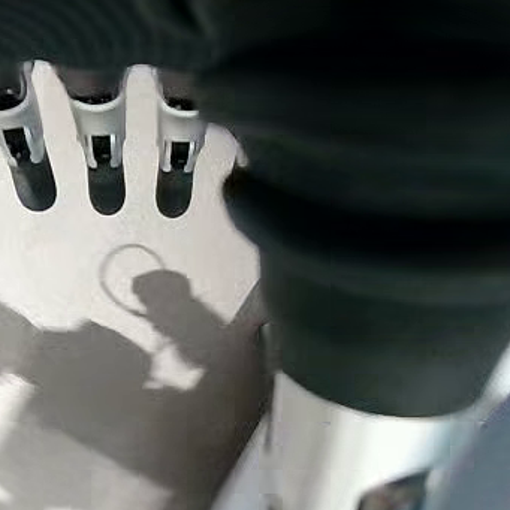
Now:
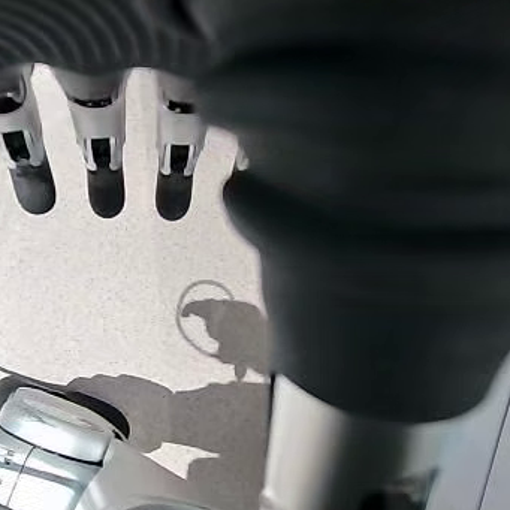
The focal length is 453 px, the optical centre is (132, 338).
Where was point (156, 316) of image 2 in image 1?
[32, 224]
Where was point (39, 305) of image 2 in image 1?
out of view
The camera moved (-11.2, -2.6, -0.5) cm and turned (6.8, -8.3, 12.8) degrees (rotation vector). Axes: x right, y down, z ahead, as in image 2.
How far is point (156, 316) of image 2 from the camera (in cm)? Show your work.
In image 1: (32, 224)
Lens distortion: small
Without the rotation = (32, 224) rotated by (-6.8, 8.3, -12.8) degrees = (84, 298)
Disparity in x = 84 - 156 = -72 px
Pixels from centre = 84 - 132 = -48 px
Depth = (focal length * move right - pixels from centre * move ahead) / disparity = (453 * (-11.2) - (-48) * (-0.5)) / (-72) = (-5073.6 - 24) / (-72) = -5097.6 / (-72) = 70.8 cm
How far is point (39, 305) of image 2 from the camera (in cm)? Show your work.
In image 1: out of view, so can't triangulate
Depth by eye: about 66.1 cm
